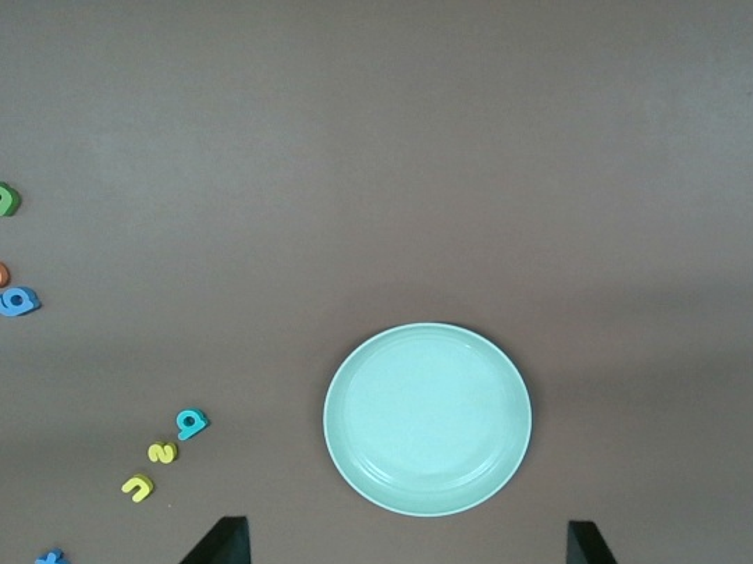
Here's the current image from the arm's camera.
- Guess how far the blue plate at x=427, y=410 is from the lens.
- 53.2 cm
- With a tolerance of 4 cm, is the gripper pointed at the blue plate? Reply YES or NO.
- NO
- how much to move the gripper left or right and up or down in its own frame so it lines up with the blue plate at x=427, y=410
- left: 0.6 cm; down: 5.5 cm
